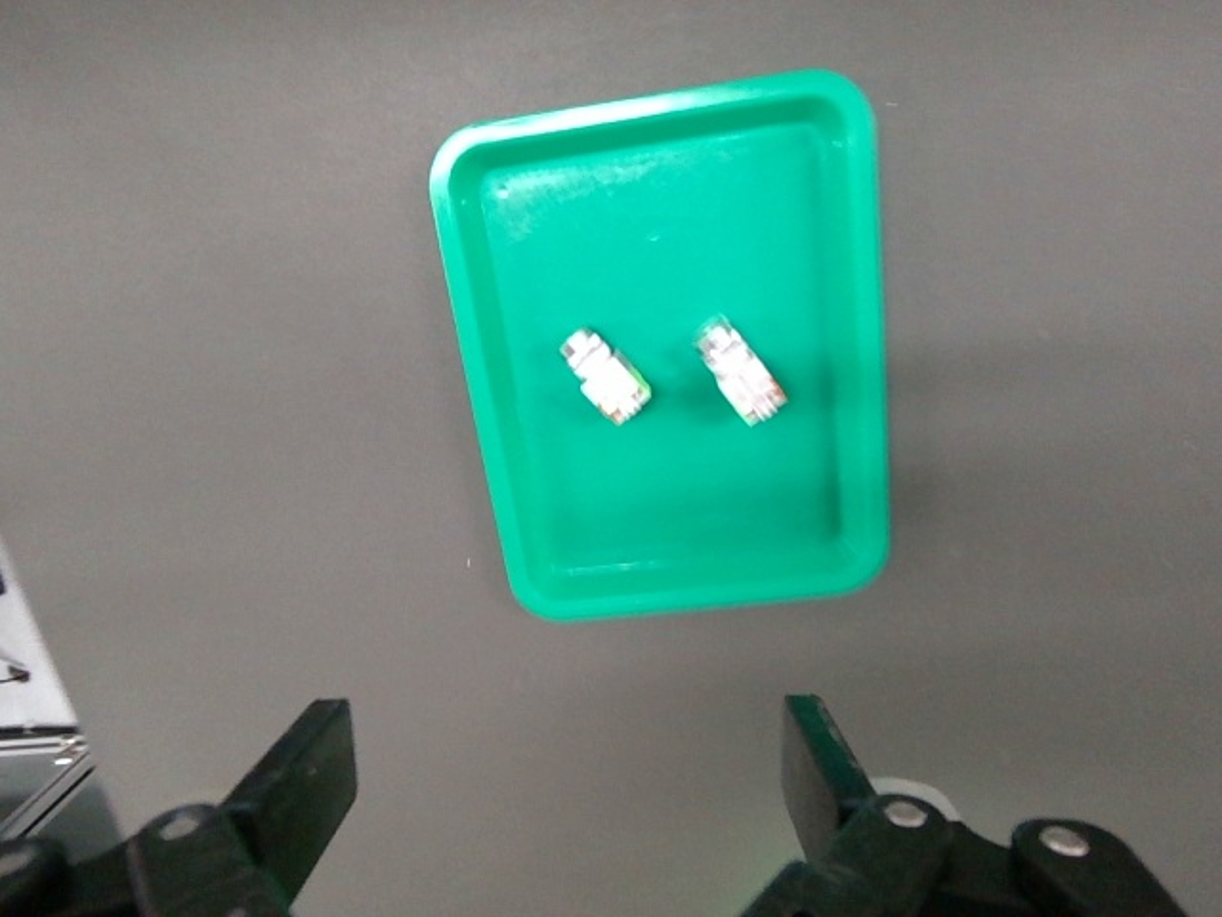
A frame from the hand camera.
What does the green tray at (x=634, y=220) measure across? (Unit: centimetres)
26.3 cm
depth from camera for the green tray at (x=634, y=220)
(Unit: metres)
It's 0.471 m away.
